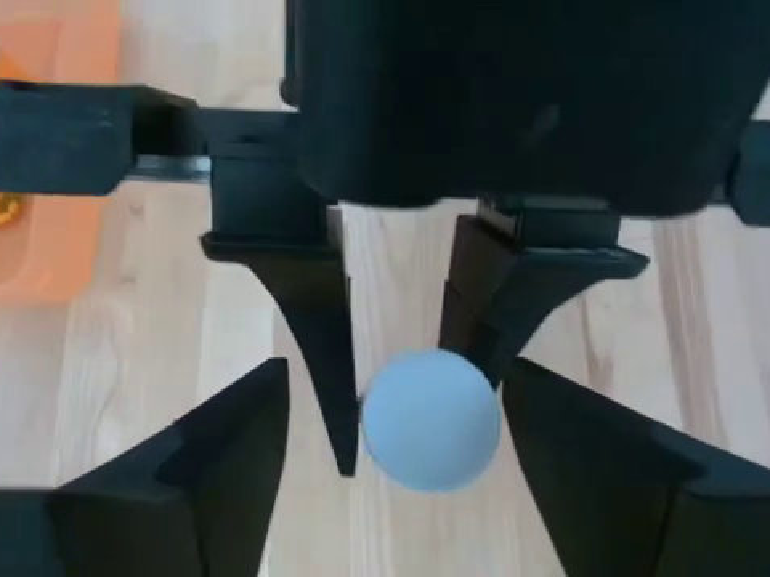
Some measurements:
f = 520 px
<question>Would the left arm have the shorter reach to the orange bin seen at (47, 255), if arms stood at the photo's left and right edges?</question>
<answer>Yes</answer>
<question>Is the left half of the image free of the part of the orange bin seen at (47, 255)?</question>
<answer>No</answer>
